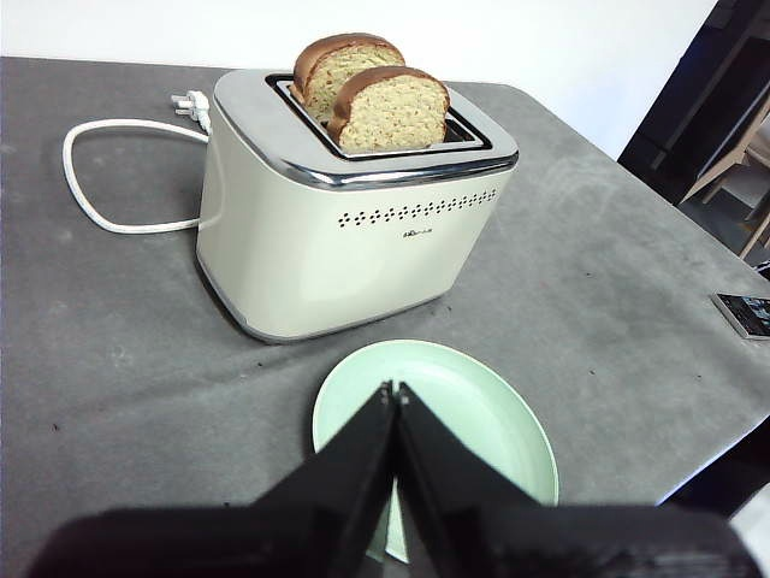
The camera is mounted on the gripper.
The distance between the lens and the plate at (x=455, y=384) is nineteen inches.
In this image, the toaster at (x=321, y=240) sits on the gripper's left.
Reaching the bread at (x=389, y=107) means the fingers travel zero inches left, two inches up and twelve inches forward.
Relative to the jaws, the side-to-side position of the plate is two inches right.
